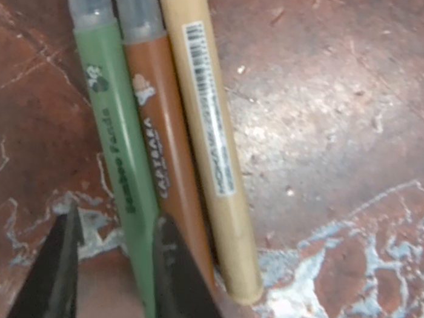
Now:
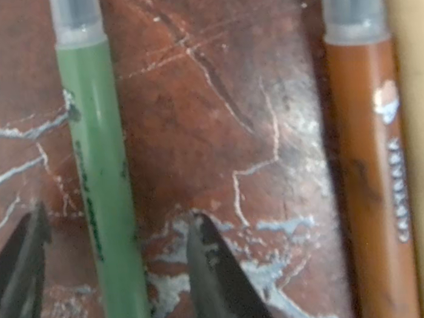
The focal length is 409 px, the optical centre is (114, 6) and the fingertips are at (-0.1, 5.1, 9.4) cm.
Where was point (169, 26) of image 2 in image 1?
[30, 40]
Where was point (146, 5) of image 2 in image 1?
[9, 25]
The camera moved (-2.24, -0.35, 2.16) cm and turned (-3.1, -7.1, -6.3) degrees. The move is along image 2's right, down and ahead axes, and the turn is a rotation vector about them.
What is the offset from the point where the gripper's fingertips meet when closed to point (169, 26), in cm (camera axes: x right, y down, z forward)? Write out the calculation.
Same point in image 1: (30, 40)
Lens distortion: small
Without the rotation = (30, 40) rotated by (3.1, 7.1, 6.3) degrees = (80, 11)
Disparity in x = 80 - 169 = -89 px
Pixels from centre = 80 - 114 = -34 px
Depth = (focal length * move right - pixels from centre * move ahead) / disparity = (409 * (-2.24) - (-34) * 2.16) / (-89) = (-916.16 - (-73.44)) / (-89) = -842.72 / (-89) = 9.5 cm
Right of the camera = (x - centre x) * depth / focal length = (169 - 114) * 9.5 / 409 = 1.3 cm
Down from the camera = (y - centre y) * depth / focal length = (26 - 6) * 9.5 / 409 = 0.5 cm
From the fingertips = (right, down, depth) - fingertips = (1.3, 0.5, 9.5) - (-0.1, 5.1, 9.4) = (1.4, -4.6, 0.1) cm
Between the fingers? no
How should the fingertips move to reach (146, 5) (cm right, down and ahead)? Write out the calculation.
Same point in image 1: (9, 25)
Lens distortion: small
Without the rotation = (9, 25) rotated by (3.1, 7.1, 6.3) degrees = (61, -6)
Disparity in x = 61 - 146 = -85 px
Pixels from centre = 61 - 114 = -53 px
Depth = (focal length * move right - pixels from centre * move ahead) / disparity = (409 * (-2.24) - (-53) * 2.16) / (-85) = (-916.16 - (-114.48)) / (-85) = -801.68 / (-85) = 9.4 cm
Right of the camera = (x - centre x) * depth / focal length = (146 - 114) * 9.4 / 409 = 0.7 cm
Down from the camera = (y - centre y) * depth / focal length = (5 - 6) * 9.4 / 409 = 0.0 cm
From the fingertips = (right, down, depth) - fingertips = (0.7, 0.0, 9.4) - (-0.1, 5.1, 9.4) = (0.8, -5.1, 0.0) cm
Between the fingers? no
